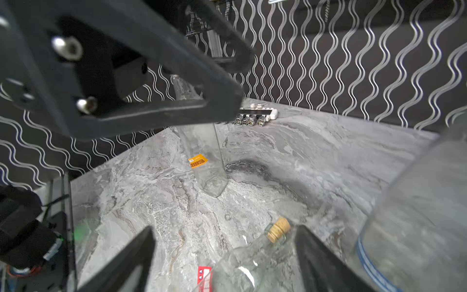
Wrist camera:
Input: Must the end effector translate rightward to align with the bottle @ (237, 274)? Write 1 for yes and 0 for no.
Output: 1
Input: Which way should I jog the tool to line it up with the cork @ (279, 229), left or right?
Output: right
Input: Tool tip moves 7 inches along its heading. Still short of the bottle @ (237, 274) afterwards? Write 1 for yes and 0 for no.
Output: 0
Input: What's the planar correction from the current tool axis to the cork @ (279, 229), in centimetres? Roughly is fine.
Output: right by 8 centimetres and down by 13 centimetres
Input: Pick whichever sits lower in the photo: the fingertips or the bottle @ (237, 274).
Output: the bottle @ (237, 274)
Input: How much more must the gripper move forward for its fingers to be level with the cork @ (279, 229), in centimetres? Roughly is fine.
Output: about 11 centimetres
